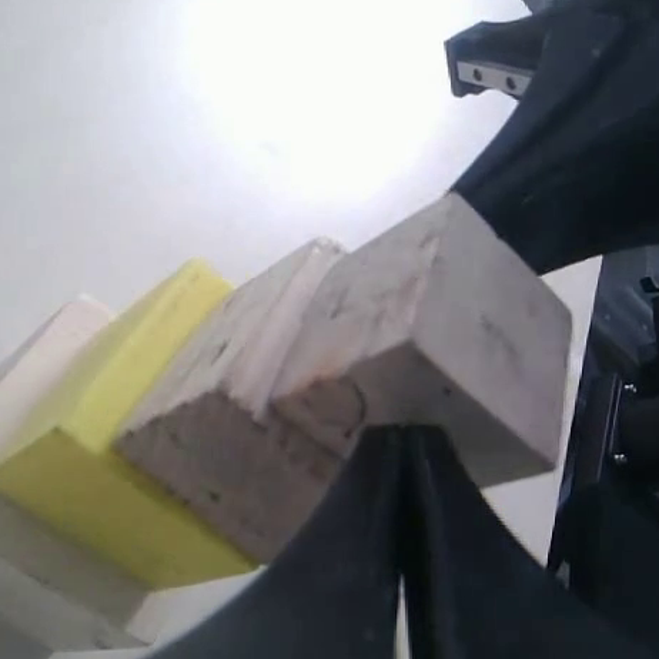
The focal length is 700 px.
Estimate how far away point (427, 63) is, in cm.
58.0
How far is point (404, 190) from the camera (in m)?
0.499
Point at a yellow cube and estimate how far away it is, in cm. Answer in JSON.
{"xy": [64, 472], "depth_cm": 17.1}
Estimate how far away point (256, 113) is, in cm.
42.3
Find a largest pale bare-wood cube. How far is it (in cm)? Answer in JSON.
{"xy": [431, 328], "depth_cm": 11.3}
